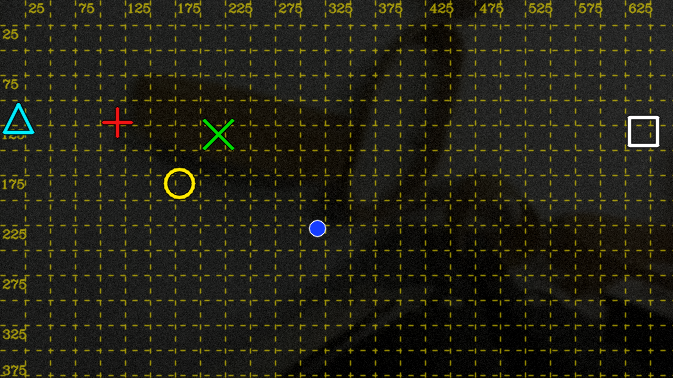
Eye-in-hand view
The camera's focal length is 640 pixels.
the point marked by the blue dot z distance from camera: 183 mm
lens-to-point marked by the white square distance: 179 mm
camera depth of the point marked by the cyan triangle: 167 mm
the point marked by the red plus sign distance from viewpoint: 169 mm
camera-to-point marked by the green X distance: 158 mm
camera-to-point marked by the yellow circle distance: 175 mm
